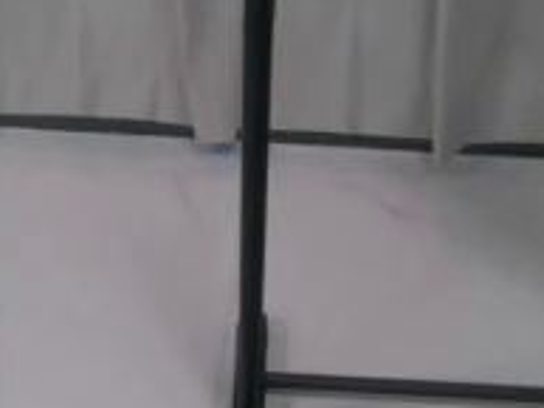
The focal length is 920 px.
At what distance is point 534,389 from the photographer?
1132 millimetres

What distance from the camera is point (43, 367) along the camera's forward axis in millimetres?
1133

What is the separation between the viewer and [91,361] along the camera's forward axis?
1.149 m

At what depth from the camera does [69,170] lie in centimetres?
153.8

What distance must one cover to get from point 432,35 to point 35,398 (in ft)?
2.936

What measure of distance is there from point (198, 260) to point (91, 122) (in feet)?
1.444

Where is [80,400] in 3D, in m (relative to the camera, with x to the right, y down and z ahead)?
(-0.233, 0.241, 1.090)

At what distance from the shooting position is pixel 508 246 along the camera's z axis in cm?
142.1

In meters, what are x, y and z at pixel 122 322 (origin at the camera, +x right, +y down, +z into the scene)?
(-0.202, 0.161, 1.218)

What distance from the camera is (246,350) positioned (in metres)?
0.976

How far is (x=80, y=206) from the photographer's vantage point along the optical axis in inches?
57.04

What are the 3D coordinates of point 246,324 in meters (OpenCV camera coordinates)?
(-0.028, 0.128, 0.958)

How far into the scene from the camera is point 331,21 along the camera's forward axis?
157.6cm

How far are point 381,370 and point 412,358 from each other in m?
0.050

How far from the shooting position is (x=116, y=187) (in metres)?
1.508

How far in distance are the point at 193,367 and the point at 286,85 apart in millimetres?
640

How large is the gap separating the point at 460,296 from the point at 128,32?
71.6cm
